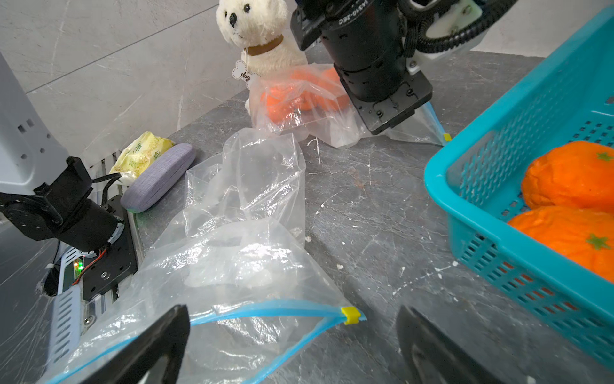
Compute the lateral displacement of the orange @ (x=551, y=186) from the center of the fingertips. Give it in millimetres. right 226
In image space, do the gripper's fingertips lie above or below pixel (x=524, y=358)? above
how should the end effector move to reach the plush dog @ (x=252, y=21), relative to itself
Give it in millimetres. left 80, up 168, forward 395
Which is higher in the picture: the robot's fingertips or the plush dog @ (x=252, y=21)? the plush dog @ (x=252, y=21)
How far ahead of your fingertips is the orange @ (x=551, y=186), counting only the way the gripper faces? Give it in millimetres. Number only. 114
